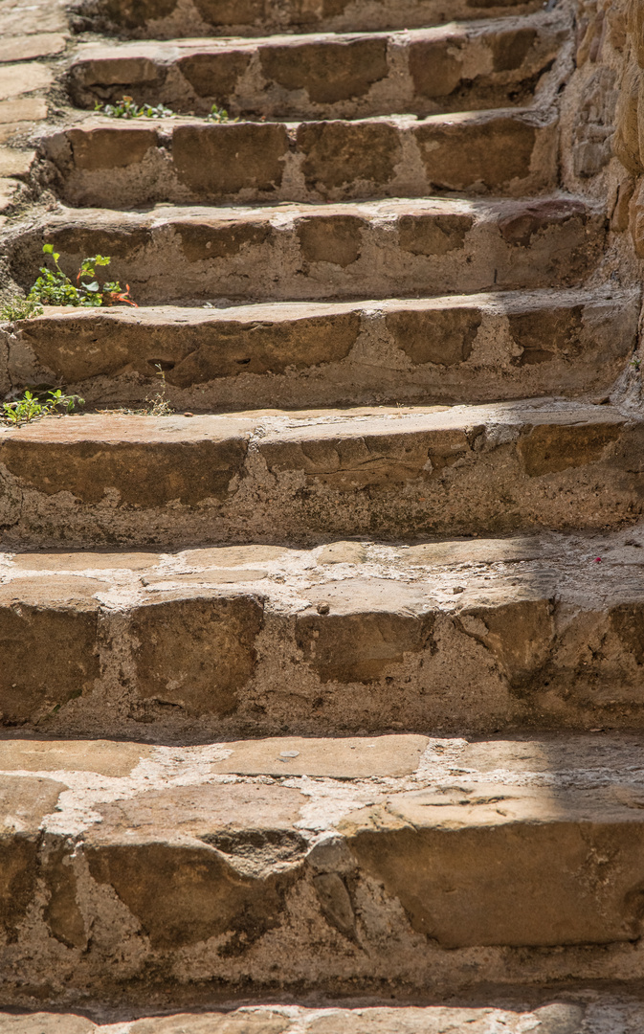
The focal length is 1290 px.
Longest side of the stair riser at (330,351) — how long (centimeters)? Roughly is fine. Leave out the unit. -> 118
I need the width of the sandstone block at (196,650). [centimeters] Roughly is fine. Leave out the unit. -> 20
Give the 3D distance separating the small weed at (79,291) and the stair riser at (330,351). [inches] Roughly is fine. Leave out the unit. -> 22
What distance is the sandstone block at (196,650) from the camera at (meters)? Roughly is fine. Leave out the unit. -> 2.06
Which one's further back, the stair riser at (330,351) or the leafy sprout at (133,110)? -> leafy sprout
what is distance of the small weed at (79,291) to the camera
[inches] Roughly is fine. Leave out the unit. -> 103
